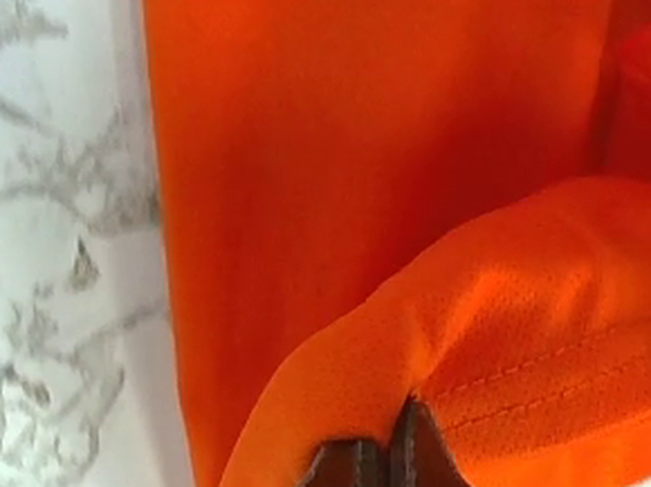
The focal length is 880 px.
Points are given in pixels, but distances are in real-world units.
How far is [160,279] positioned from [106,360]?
0.075 ft

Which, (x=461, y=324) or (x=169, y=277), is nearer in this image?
(x=461, y=324)

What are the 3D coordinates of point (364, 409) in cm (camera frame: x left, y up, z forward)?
(-0.6, -2.5, 13.2)

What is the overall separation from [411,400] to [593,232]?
53mm

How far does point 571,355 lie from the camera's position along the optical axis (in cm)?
15.8

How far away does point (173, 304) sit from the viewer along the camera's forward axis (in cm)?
20.1

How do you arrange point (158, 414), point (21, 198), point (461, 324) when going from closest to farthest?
point (461, 324), point (21, 198), point (158, 414)

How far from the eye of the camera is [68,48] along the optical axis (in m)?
0.184

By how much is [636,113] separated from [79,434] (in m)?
0.152

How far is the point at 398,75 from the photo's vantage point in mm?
196

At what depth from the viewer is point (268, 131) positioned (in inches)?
7.61

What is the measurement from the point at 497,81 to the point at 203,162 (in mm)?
69

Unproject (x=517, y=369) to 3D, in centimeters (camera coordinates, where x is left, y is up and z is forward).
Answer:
(-3.5, -2.3, 15.6)

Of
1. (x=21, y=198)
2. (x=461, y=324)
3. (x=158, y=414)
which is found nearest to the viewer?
(x=461, y=324)

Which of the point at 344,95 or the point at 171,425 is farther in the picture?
the point at 171,425

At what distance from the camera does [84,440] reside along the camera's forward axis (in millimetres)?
211

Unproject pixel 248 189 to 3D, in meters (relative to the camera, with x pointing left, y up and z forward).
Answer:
(0.017, 0.011, 0.196)

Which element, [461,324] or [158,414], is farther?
[158,414]

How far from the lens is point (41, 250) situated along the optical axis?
0.637ft

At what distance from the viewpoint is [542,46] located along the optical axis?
0.203 meters

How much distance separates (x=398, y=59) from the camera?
7.69 inches

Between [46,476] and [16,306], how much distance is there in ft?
0.144

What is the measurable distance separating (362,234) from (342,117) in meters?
0.027
